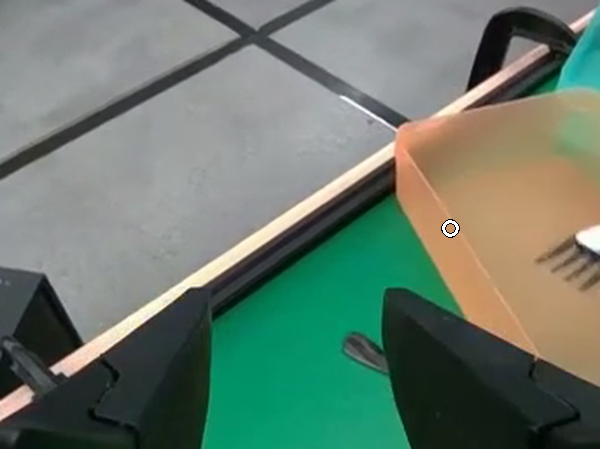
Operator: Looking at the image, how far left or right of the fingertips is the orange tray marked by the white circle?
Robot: Right 134 mm.
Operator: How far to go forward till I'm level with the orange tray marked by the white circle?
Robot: 278 mm.
